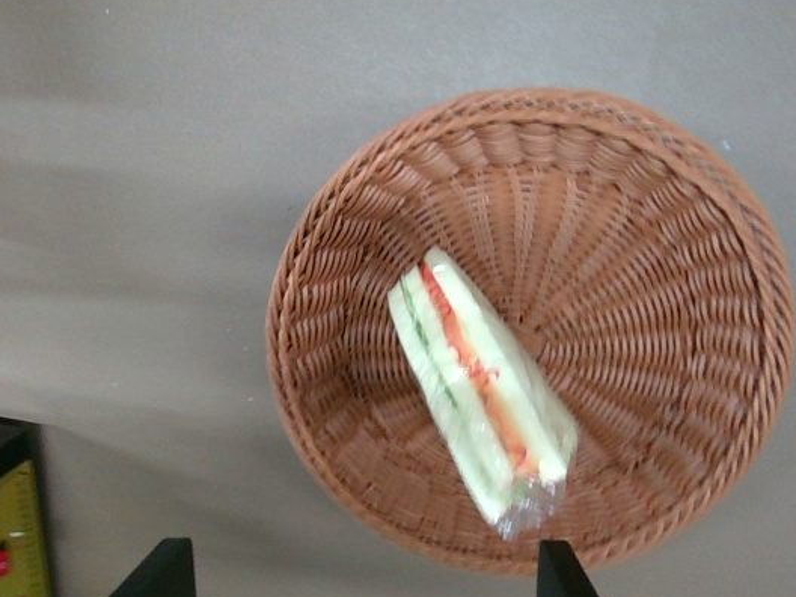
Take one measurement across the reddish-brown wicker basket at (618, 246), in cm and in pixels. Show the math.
Physical span ≈ 28.6 cm
Edges: (270, 351), (791, 308)
Span in the image = √((791 − 270)² + (351 − 308)²) = 523 px
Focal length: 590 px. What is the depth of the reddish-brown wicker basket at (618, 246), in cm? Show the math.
Distance from the camera = focal length × physical span / span in the image = 590 × 28.6 / 523 = 32.3 cm
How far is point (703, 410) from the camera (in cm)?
35.4
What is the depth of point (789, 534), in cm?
41.3
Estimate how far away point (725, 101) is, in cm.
32.3
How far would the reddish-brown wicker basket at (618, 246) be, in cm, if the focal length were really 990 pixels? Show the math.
Distance from the camera = focal length × physical span / span in the image = 990 × 28.6 / 523 = 54.1 cm
